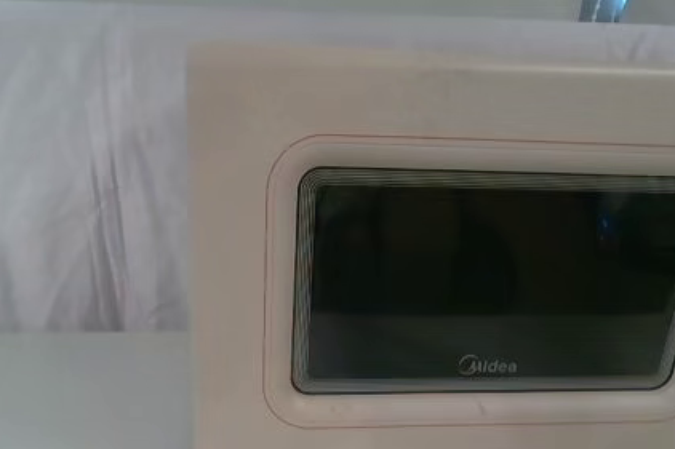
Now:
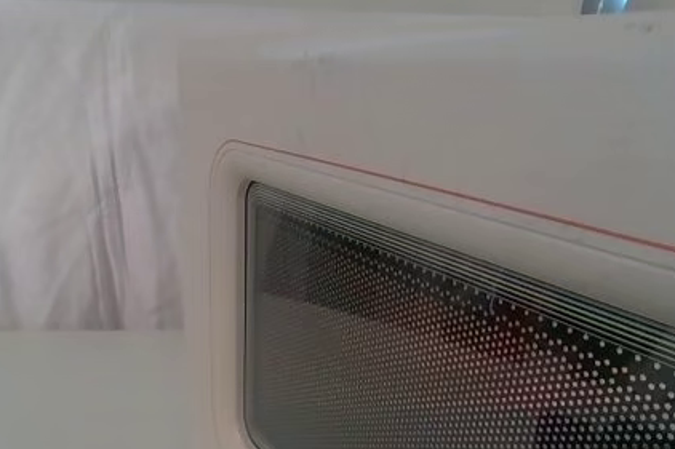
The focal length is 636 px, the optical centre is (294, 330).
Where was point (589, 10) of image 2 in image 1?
[589, 12]
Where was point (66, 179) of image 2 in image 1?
[66, 181]
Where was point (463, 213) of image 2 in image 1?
moved
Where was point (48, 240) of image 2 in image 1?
[48, 242]
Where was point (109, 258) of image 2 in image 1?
[109, 259]
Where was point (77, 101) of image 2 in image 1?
[77, 103]
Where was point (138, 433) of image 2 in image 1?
[140, 435]
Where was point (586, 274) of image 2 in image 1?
moved
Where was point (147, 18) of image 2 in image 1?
[147, 20]
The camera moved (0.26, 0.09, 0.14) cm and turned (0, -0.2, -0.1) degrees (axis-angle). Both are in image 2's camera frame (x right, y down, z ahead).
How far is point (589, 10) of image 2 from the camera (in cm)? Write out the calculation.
Same point in image 1: (589, 12)
Lens distortion: small
With the camera's turn undone = (589, 12) rotated by (0, 0.2, 0.1) degrees = (592, 12)
Shift in x = 592 − 589 = 3 px, too small to triangulate
Estimated depth ≈ 85.7 cm
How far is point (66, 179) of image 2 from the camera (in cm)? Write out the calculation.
Same point in image 1: (66, 181)
Lens distortion: small
With the camera's turn undone = (66, 181) rotated by (0, 0.2, 0.1) degrees = (69, 181)
Shift in x = 69 − 66 = 3 px, too small to triangulate
Estimated depth ≈ 62.2 cm
